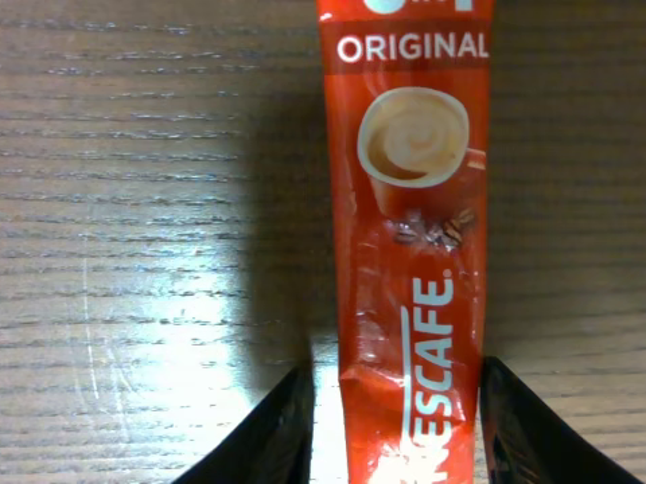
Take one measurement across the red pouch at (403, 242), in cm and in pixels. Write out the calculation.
Actual size ~ 2.7 cm
Edge pixels: (335, 242), (485, 242)
Size in pixels = 485 - 335 = 150 px
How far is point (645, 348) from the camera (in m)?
0.102
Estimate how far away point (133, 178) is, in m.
0.082
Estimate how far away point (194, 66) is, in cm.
7.7
